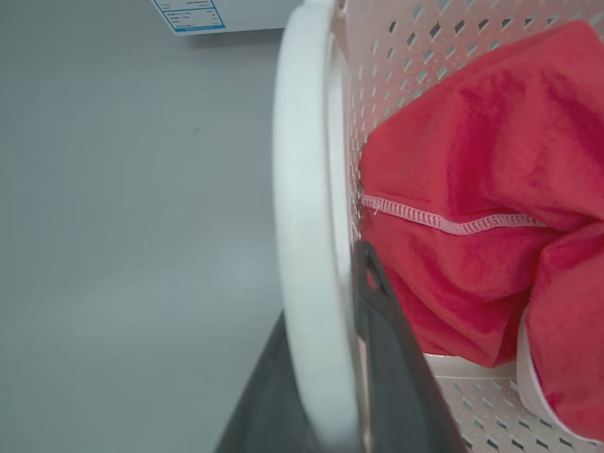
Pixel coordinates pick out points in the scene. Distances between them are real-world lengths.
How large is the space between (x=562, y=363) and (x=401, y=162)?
107mm

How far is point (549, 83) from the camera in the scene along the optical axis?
107 mm

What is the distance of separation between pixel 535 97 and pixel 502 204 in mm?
43

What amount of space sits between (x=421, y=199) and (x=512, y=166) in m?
0.04

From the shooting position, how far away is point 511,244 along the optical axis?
0.12 meters

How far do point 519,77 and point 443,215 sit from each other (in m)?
0.06

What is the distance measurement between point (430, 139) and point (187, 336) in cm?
26.5

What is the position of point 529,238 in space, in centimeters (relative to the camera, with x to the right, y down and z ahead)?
(9.8, 0.5, 12.0)

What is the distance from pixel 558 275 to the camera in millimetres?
109

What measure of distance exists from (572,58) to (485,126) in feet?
0.13

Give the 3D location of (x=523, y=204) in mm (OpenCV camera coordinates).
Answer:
(88, -9, 112)

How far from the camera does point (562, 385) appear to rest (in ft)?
0.35

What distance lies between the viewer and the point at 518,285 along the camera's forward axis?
0.406 feet

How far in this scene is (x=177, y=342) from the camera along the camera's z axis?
28.8 centimetres

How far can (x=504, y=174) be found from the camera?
11.5cm

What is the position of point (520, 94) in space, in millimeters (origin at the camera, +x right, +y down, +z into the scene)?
(86, -52, 111)

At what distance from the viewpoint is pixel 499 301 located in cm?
13.3

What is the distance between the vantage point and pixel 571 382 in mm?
104
